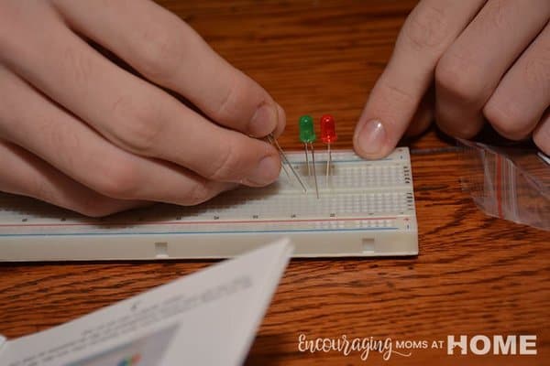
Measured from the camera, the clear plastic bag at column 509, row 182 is 37.2 cm away.
